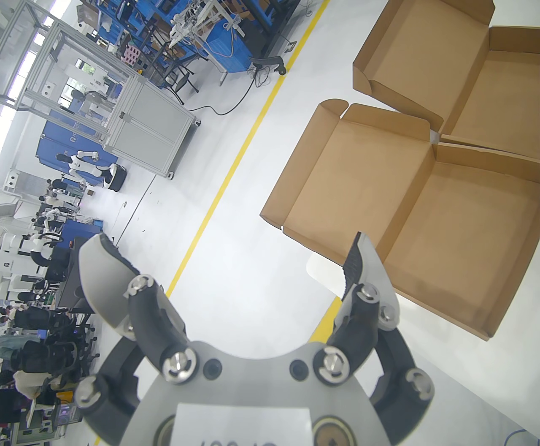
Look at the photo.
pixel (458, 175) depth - 41 centimeters
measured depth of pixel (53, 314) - 259 centimeters
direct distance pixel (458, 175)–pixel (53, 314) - 415 centimeters
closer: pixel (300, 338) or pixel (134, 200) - pixel (300, 338)
